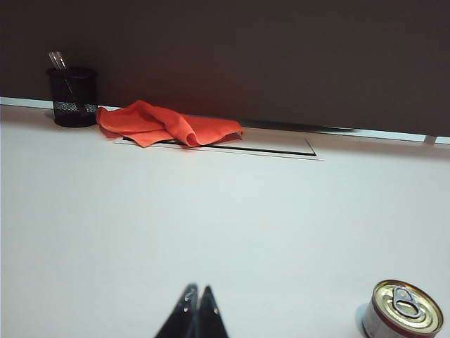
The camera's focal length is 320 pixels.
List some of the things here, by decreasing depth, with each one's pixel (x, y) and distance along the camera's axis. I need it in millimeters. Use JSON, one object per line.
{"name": "red cloth", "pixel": [143, 122], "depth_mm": 660}
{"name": "pen", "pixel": [56, 58], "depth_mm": 631}
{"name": "black mesh pen holder", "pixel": [74, 93], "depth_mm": 619}
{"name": "metal tin can", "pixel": [396, 308], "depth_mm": 262}

